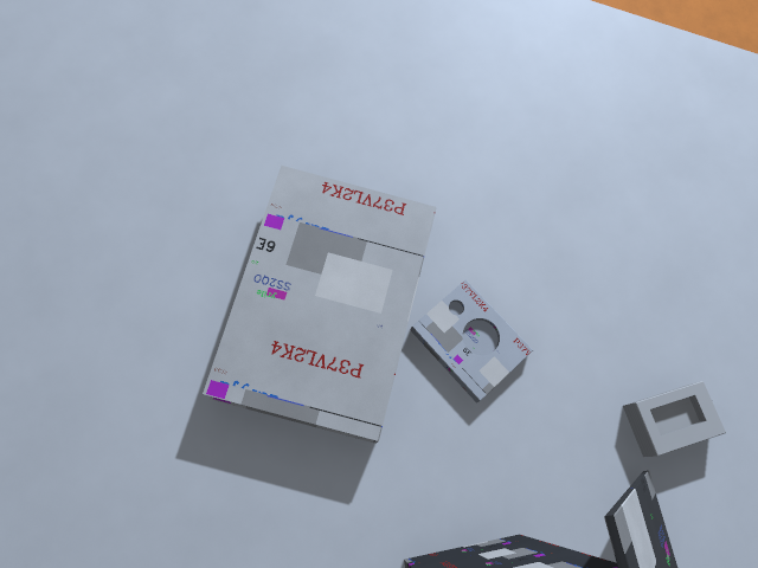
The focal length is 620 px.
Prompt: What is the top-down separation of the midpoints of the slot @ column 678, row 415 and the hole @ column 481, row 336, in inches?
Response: 6.4

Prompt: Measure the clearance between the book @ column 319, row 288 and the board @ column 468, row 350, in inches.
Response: 0.2

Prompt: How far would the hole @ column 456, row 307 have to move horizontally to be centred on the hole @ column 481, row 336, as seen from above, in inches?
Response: 1.2

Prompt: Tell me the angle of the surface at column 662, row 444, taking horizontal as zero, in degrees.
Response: 0

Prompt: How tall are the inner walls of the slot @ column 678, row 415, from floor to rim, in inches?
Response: 0.4

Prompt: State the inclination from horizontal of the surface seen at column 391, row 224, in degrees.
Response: 0

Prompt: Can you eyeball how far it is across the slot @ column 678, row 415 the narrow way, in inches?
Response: 0.8

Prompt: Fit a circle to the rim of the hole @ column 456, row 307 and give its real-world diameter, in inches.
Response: 0.5

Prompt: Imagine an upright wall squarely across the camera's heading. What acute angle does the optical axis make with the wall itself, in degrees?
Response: 18

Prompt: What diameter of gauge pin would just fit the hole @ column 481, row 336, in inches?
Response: 1.2

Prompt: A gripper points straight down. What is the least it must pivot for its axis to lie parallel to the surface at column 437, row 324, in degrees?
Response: 90

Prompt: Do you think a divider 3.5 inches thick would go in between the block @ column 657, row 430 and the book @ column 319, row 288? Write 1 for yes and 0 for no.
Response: 1

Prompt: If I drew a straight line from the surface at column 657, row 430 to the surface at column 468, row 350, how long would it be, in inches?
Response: 6.2

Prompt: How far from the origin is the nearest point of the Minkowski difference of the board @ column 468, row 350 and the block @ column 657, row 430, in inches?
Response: 3.4

